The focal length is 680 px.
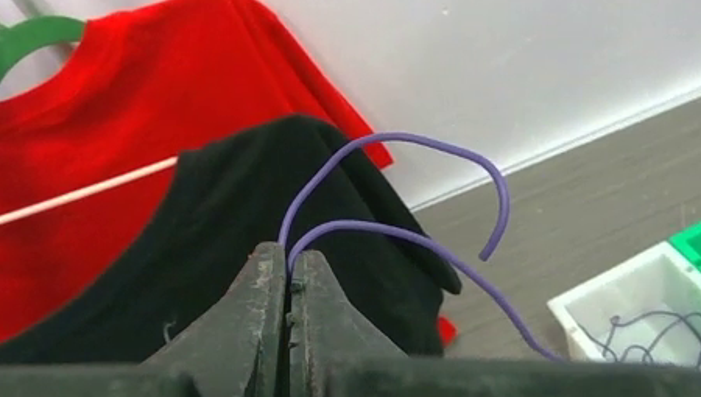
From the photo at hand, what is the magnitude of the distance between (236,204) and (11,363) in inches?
6.07

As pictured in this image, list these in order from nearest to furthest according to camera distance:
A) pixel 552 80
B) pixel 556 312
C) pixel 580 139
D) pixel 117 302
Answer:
1. pixel 117 302
2. pixel 556 312
3. pixel 552 80
4. pixel 580 139

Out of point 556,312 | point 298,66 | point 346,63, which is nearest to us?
point 556,312

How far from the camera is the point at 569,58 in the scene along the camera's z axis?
2.539 ft

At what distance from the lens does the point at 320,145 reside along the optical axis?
434mm

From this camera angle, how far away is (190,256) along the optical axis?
1.331ft

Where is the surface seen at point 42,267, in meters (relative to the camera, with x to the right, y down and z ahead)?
(-0.224, 0.050, 0.474)

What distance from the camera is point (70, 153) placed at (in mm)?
507

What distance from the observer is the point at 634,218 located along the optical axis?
0.742m

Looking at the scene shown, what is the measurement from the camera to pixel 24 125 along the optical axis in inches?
18.65

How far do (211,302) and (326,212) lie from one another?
9.7cm

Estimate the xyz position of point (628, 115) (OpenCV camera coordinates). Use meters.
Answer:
(0.333, -0.100, 0.837)

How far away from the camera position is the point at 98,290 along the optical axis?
371 mm

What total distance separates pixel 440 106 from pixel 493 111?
0.068 m

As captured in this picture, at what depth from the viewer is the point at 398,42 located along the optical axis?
0.708 m

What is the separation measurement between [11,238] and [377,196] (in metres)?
0.261

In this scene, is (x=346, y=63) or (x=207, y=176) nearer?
(x=207, y=176)

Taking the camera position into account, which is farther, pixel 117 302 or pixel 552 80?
pixel 552 80

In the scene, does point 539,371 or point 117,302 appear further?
point 117,302

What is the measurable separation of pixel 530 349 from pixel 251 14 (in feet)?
1.373

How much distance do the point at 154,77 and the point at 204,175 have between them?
0.198 m

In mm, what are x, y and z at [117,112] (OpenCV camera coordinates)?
(-191, -70, 534)

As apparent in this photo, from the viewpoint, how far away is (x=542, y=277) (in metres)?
0.729
